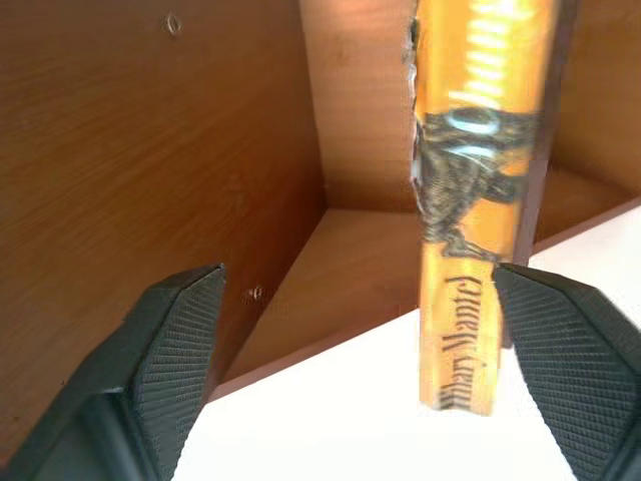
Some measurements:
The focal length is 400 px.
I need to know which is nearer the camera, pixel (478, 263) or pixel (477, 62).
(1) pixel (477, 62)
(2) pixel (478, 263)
(1) pixel (477, 62)
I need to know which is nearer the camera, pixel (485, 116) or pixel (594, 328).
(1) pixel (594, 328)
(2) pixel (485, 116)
(1) pixel (594, 328)
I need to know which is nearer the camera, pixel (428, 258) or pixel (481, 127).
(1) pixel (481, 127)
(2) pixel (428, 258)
(1) pixel (481, 127)
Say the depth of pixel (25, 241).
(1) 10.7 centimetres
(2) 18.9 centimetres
(1) 10.7 centimetres
